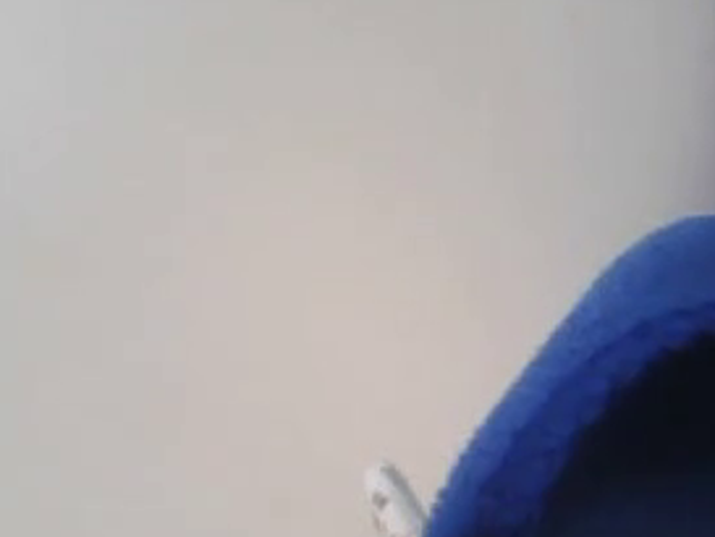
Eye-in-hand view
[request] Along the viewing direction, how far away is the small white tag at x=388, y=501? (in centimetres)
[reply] 27.7 cm.
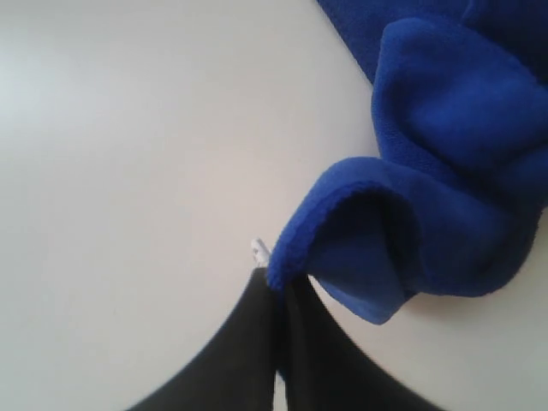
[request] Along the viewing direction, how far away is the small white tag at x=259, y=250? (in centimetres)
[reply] 27.7 cm.
